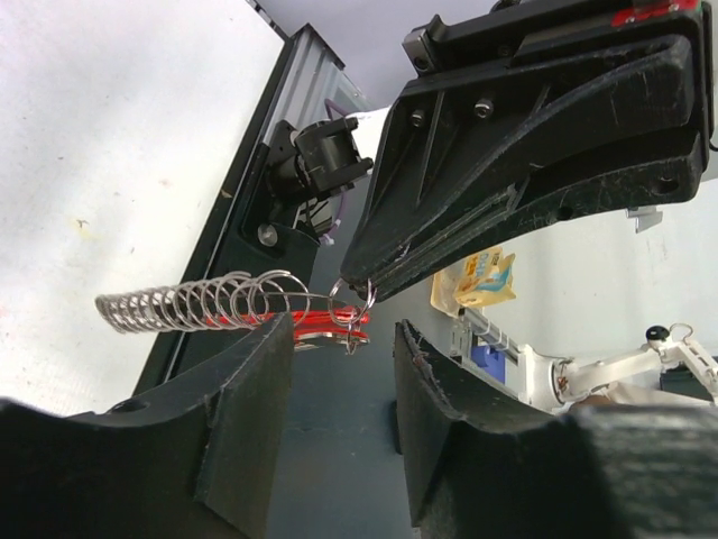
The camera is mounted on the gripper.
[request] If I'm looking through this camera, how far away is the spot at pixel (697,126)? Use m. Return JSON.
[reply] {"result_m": 0.130}
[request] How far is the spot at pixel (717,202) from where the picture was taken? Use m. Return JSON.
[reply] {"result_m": 2.274}
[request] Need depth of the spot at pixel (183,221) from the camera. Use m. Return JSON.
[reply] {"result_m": 0.481}
